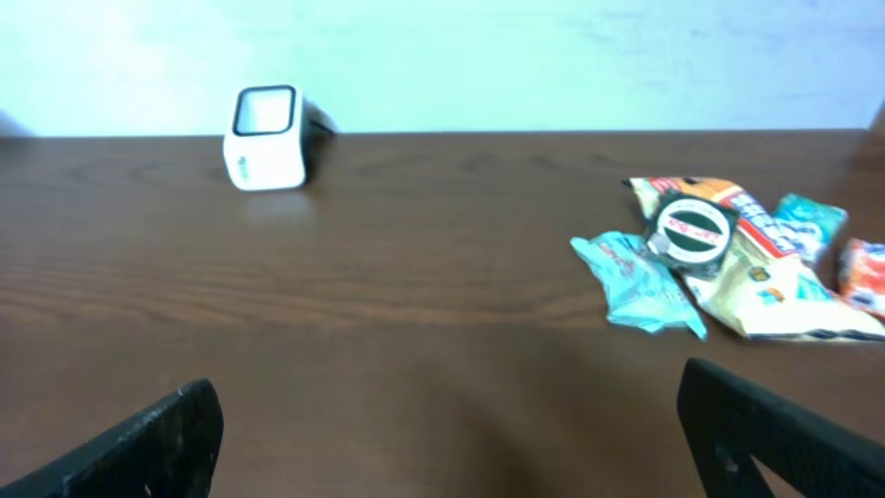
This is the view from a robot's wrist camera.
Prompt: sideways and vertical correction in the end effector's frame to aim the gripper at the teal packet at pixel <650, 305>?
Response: To line the gripper up with the teal packet at pixel <650, 305> in its own frame, it should move 16.8 centimeters to the right and 11.9 centimeters down.

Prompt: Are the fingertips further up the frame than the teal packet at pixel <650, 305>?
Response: No.

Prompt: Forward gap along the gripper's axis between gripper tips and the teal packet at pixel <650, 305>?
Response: The gripper's remaining advance to be level with the teal packet at pixel <650, 305> is 23.5 centimeters.

